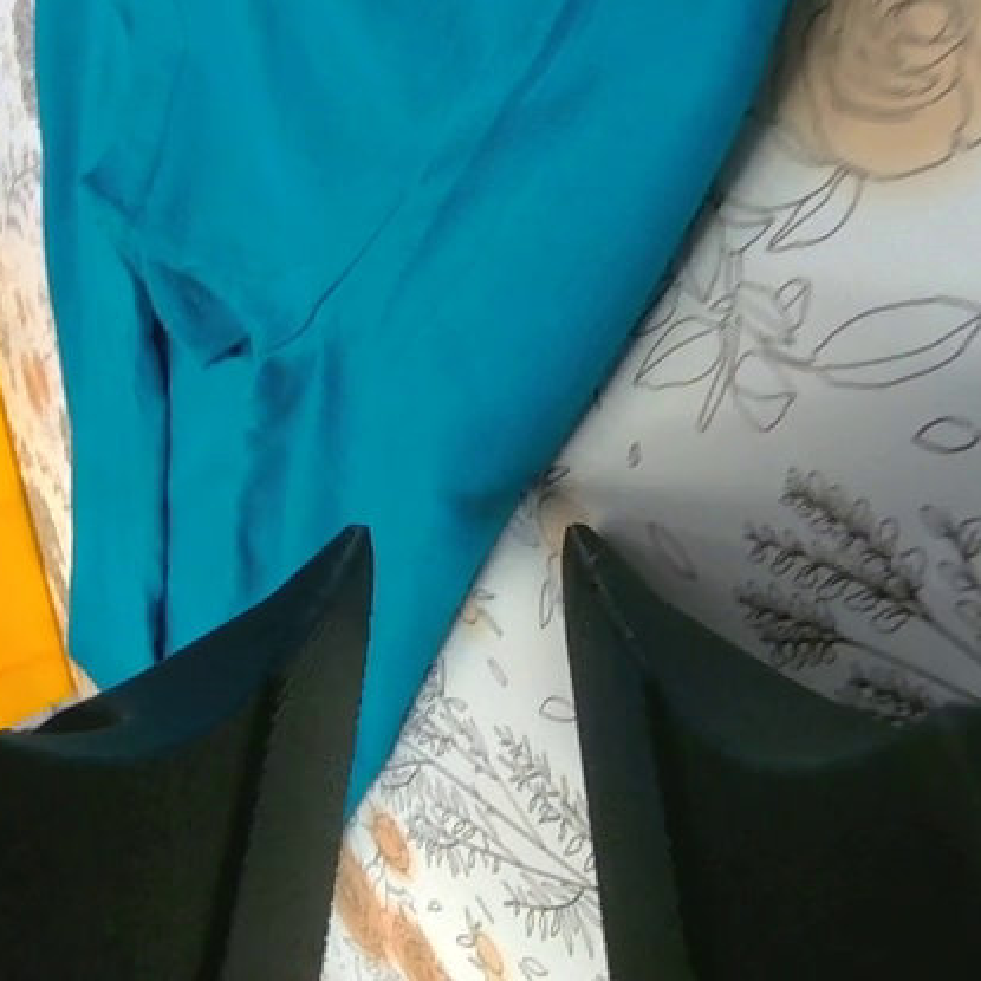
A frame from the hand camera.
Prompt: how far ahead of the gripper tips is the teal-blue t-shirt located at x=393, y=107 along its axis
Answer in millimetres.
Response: Still 55 mm.

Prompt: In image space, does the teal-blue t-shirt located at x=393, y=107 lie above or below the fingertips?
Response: In the image, the teal-blue t-shirt located at x=393, y=107 is above the fingertips.

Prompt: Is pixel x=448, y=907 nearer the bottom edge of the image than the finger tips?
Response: Yes.

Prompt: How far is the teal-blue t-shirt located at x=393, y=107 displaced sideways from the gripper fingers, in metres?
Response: Best guess: 0.012 m to the left.

